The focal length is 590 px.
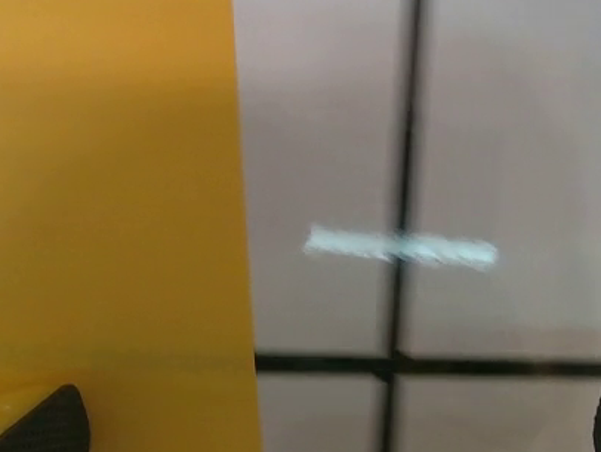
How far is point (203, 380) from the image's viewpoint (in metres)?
0.102

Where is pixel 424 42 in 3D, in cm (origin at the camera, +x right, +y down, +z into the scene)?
(2.3, -3.3, 10.4)

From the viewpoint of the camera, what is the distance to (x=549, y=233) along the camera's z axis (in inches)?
4.30

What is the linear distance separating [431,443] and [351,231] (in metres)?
0.042

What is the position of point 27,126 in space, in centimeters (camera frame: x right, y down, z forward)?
(-4.4, -1.6, 9.6)

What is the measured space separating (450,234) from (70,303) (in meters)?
0.067

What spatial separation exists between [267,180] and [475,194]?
0.039m

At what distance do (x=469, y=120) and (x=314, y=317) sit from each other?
4.6 cm

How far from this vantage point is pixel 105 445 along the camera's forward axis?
0.101 meters

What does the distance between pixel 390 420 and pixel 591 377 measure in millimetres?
41

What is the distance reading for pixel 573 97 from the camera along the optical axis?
10.8cm

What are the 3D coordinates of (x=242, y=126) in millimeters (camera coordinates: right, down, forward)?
(-10, -17, 101)

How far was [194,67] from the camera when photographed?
9.9 cm

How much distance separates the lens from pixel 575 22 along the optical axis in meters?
0.108

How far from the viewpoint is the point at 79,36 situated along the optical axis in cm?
9.6

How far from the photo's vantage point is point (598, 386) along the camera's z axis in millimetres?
112

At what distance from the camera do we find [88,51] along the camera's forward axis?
0.097m
